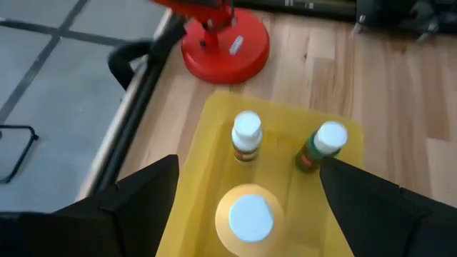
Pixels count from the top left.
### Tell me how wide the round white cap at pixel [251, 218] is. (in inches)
approx. 1 inch

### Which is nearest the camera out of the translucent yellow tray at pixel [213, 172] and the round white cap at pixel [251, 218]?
the round white cap

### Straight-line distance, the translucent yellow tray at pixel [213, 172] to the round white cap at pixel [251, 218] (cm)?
approx. 18 centimeters

